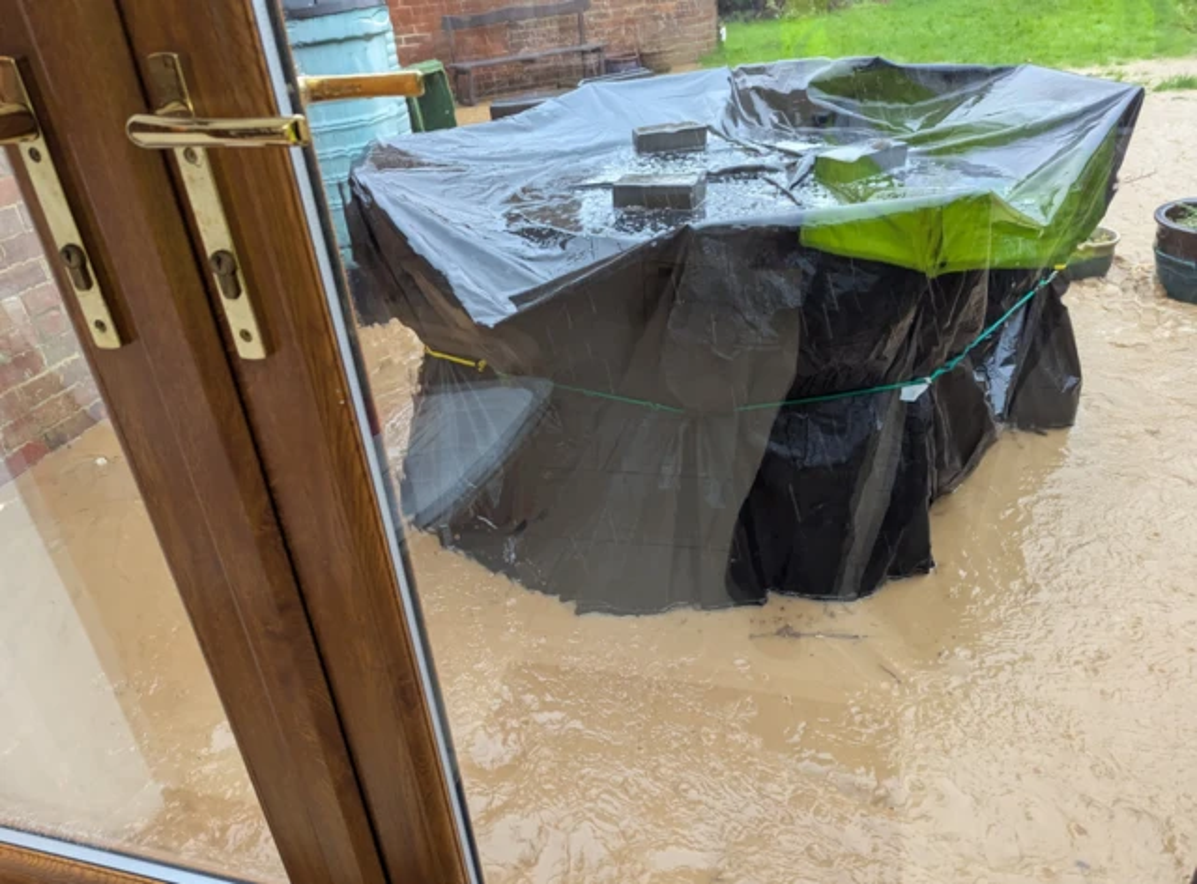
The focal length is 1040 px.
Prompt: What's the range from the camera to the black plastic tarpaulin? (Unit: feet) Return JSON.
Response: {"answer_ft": 6.9}

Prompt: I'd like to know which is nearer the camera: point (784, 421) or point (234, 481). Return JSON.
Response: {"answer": "point (234, 481)"}

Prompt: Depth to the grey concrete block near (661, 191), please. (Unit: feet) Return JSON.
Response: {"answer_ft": 7.4}

